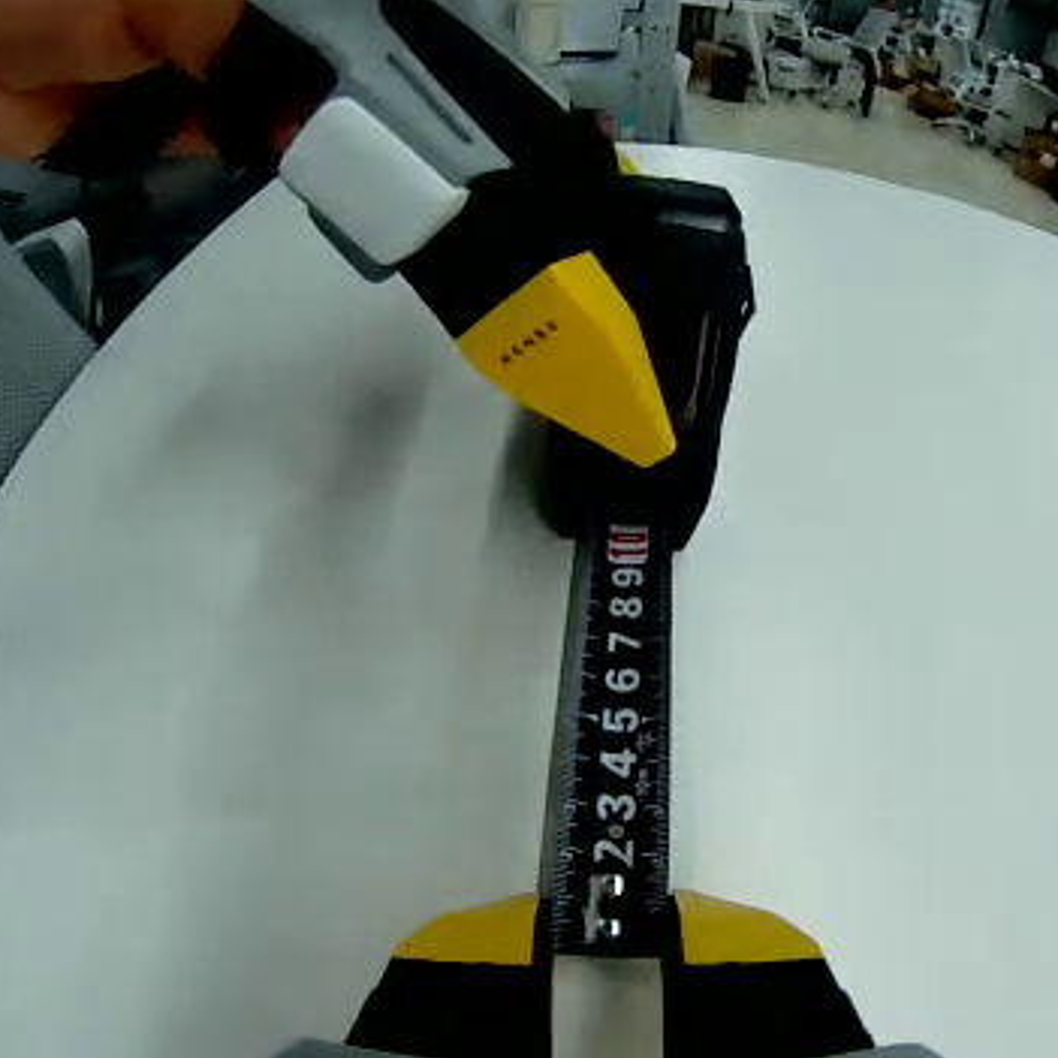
The tape measure at pixel x=601, y=878 has a width of 0.023 meters.
From the viewpoint of this photo, the tape measure at pixel x=601, y=878 is 0.113 meters away.
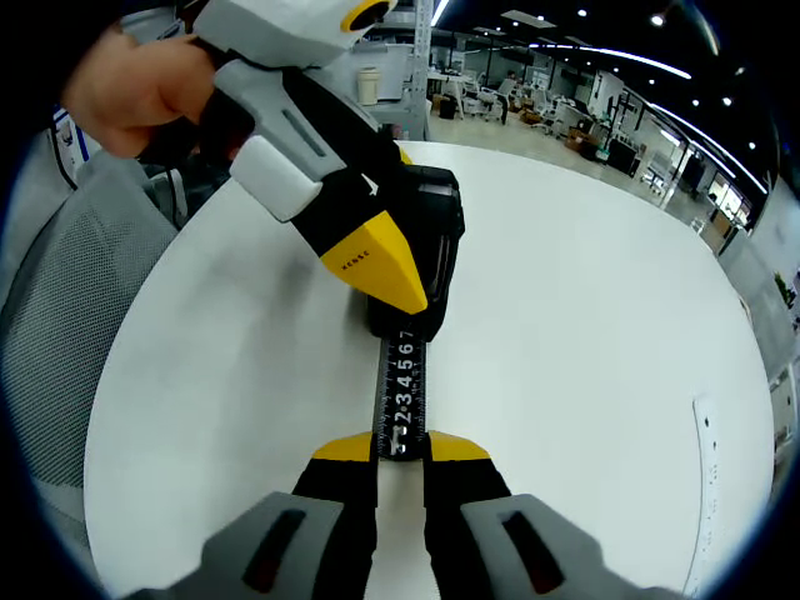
From the viewpoint of this photo, the tape measure at pixel x=401, y=371 is 0.135 meters away.
